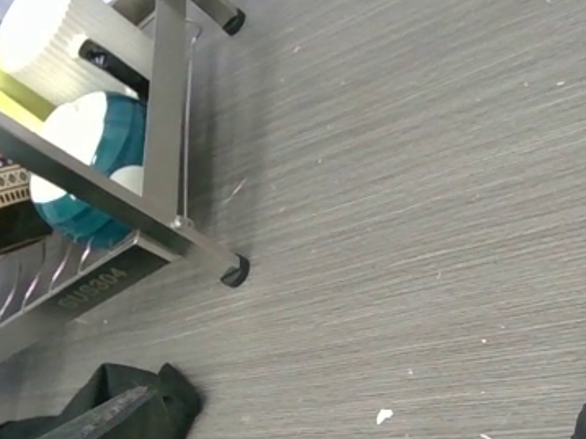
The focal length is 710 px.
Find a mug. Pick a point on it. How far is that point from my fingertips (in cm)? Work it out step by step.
Where the fingertips would meet: pixel (365, 413), depth ≈ 14.9 cm
Mug: pixel (74, 49), depth ≈ 49.9 cm
Forward = object depth − fingertip depth = 49.9 − 14.9 = 35.0 cm
Right of the fingertips ≈ -21.5 cm
Down from the fingertips ≈ -21.6 cm
Straight-line distance = √(forward² + right² + down²) = √(35.0² + (-21.5)² + (-21.6)²) = 46.4 cm
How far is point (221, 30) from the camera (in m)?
0.632
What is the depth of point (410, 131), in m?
0.441
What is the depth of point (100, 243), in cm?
50.3
